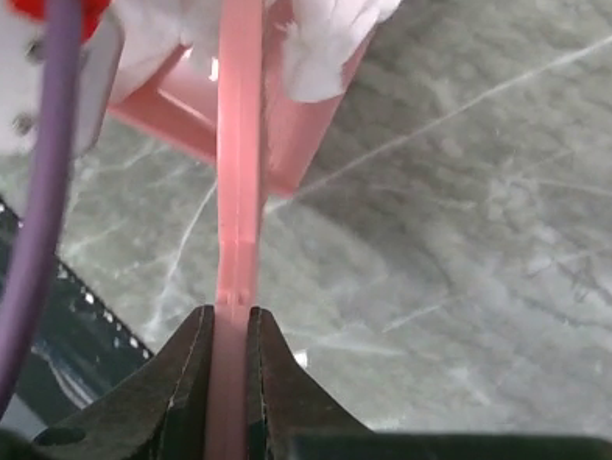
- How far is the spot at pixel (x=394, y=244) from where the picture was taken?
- 28.5 centimeters
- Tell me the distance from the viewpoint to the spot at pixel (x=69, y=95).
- 11.4 centimeters
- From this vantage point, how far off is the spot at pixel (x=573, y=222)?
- 25.5 centimeters
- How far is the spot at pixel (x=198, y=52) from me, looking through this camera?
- 27.9 centimeters
